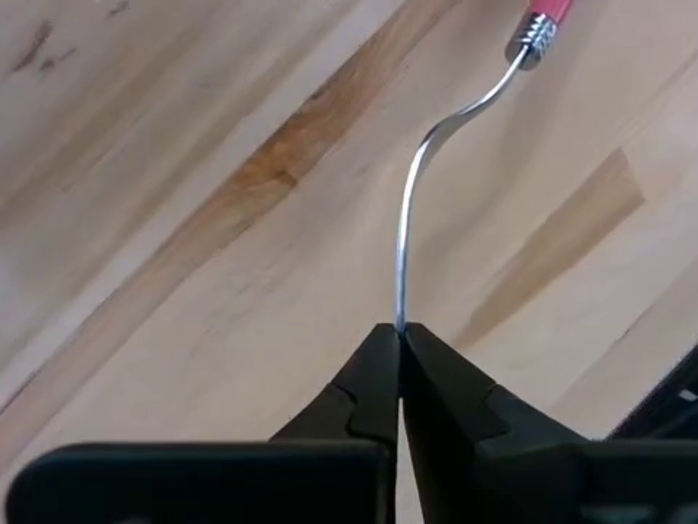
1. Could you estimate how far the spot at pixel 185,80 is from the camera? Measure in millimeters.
123mm, roughly.
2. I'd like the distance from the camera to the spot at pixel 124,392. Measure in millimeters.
Maybe 147mm.
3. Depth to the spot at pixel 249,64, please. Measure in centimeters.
About 12.7cm.
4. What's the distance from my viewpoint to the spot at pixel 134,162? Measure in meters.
I'd say 0.126m.
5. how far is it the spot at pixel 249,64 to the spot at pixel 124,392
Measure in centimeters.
About 10.4cm, straight-line.
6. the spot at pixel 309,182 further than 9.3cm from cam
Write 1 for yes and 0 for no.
1
